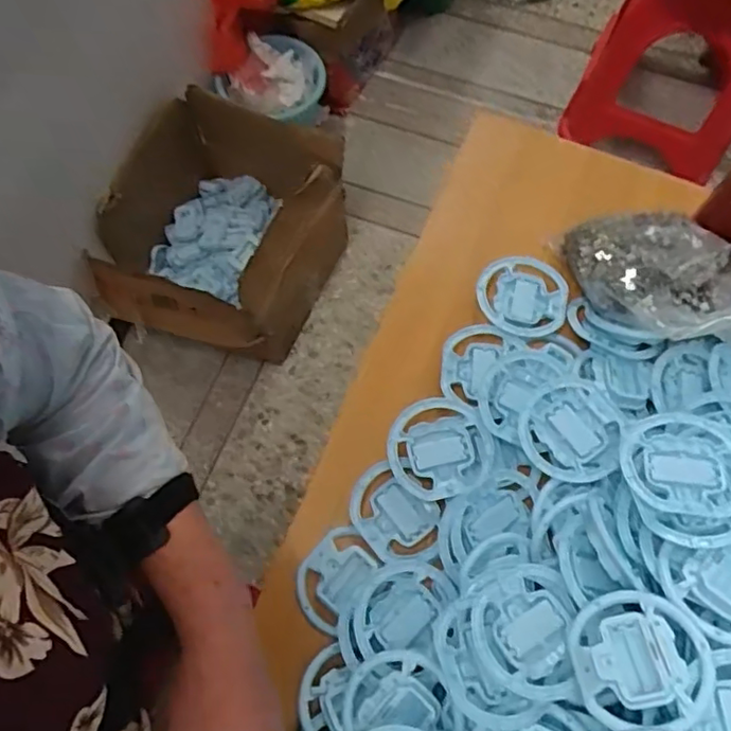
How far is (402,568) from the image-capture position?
0.63m

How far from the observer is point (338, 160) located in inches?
59.51

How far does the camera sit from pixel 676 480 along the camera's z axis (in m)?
0.57

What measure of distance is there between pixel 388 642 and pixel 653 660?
9.11 inches

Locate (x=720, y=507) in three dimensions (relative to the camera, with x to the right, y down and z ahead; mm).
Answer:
(297, 119, 544)

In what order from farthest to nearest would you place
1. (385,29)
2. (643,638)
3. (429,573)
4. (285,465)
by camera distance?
(385,29) → (285,465) → (429,573) → (643,638)

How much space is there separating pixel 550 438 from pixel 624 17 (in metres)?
1.45

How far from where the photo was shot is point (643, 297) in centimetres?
68.2

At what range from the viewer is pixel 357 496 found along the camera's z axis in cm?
67.2

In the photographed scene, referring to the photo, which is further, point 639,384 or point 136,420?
point 639,384

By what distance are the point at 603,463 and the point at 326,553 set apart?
0.29 meters

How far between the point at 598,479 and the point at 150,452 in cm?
42.5

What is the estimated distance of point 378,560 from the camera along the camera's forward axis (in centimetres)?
65.6

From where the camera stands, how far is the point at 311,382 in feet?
5.25

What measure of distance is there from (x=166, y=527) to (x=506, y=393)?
15.43 inches

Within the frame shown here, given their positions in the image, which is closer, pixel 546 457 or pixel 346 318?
pixel 546 457

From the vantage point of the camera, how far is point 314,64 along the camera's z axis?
1.70m

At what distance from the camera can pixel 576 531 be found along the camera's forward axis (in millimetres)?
595

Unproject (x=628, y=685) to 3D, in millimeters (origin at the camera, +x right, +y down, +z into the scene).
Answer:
(197, 240, 487)

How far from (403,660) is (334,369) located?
1081mm

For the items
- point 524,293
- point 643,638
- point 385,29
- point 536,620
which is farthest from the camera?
point 385,29

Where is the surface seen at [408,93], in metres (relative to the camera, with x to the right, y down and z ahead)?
(0.138, -0.875, 2.097)

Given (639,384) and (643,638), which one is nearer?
(643,638)
